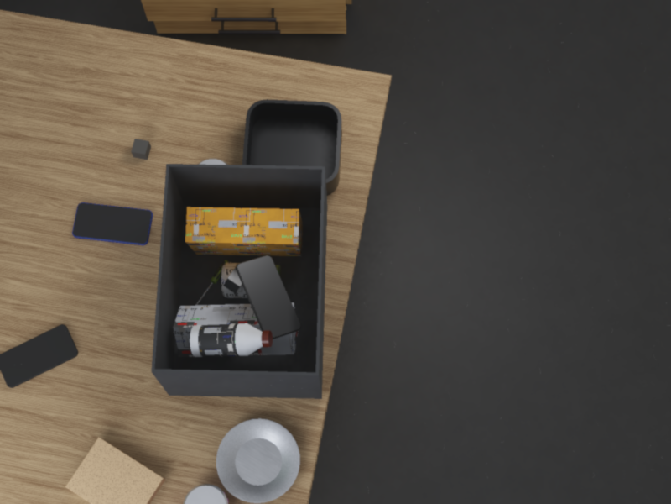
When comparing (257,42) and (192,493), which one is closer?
(192,493)

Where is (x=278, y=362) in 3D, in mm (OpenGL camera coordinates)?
(-112, -218, -2401)

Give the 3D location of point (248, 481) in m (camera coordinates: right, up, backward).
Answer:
(-0.166, -0.439, -2.330)

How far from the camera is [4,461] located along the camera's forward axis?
235.2 cm

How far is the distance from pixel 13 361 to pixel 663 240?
5.400 feet

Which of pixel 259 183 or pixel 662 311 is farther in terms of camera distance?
pixel 662 311

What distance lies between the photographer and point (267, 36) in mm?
3293

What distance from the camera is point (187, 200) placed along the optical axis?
8.112ft

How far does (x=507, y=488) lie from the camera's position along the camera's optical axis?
9.573 feet

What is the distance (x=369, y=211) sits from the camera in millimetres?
3137

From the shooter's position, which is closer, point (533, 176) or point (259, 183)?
point (259, 183)

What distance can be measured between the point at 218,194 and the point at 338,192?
0.252m

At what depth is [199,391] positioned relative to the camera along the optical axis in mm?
2335

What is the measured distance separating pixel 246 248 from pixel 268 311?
17.7cm

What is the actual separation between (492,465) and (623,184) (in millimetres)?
810

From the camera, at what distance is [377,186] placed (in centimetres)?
315.7

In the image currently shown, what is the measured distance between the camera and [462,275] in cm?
308.1
